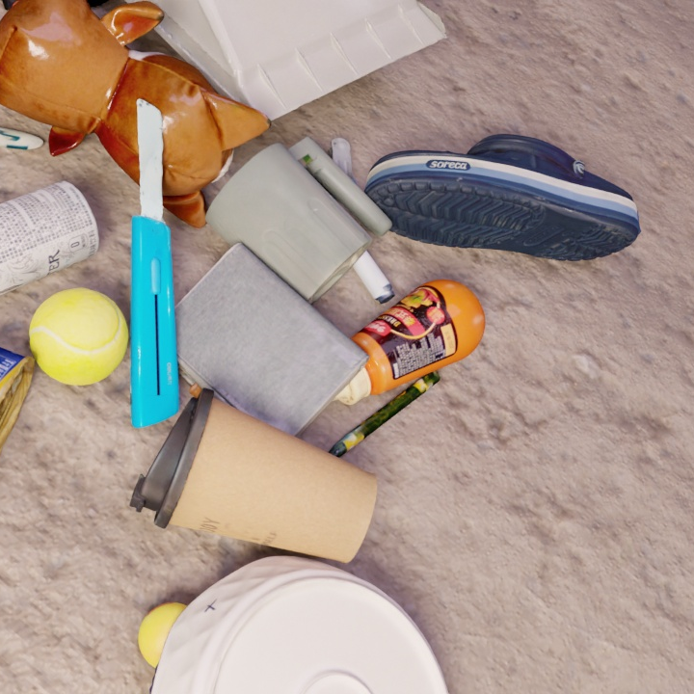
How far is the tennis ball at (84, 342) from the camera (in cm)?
59.4
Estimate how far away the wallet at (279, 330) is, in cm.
63.4
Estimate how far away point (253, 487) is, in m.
0.520
